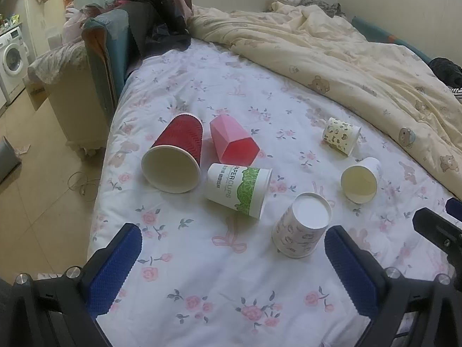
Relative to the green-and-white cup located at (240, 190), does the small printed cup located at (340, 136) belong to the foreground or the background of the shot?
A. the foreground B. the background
B
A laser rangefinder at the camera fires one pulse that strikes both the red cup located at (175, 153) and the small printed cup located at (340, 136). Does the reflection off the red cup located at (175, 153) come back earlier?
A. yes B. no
A
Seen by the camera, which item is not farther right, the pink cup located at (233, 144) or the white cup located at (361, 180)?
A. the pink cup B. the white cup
A
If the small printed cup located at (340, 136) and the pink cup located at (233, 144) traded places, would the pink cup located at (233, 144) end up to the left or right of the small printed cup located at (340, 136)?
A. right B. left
A
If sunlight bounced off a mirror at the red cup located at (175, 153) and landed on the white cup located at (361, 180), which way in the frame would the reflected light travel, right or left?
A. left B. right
B
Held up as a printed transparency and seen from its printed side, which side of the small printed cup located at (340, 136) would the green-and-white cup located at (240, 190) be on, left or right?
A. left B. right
A
